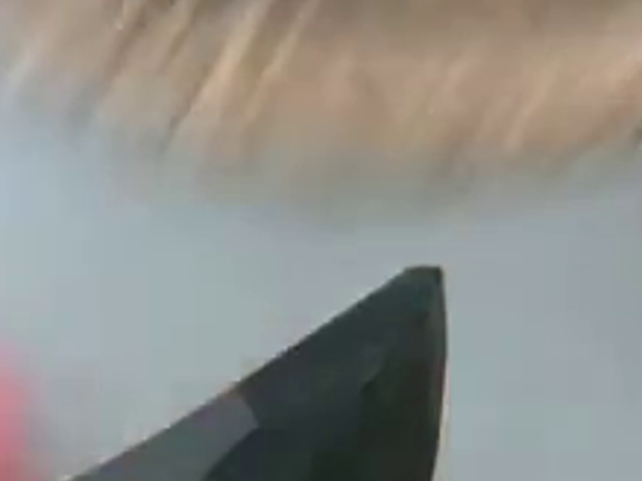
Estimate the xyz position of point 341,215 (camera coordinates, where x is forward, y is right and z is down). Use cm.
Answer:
(26.2, 0.6, -0.7)

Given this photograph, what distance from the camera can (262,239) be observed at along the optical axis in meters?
0.262

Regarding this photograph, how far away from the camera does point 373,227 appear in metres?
0.261

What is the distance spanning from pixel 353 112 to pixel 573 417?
0.102 meters

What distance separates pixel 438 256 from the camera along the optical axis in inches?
10.08

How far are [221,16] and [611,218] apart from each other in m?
0.127

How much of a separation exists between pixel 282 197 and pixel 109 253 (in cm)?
4.5

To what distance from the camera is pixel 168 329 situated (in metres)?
0.255

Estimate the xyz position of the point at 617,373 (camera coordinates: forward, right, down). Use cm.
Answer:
(24.0, 7.6, 3.5)

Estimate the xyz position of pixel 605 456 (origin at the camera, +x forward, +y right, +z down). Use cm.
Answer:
(23.3, 7.0, 5.4)

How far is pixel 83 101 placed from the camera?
0.921 ft

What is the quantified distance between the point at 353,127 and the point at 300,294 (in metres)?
0.048

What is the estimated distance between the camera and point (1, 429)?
248 mm

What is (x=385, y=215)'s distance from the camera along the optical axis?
26.1 cm

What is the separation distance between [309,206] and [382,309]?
0.556 feet

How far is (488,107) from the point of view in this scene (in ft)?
0.872

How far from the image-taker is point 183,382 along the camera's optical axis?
0.817 feet

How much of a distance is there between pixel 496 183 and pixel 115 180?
102 millimetres
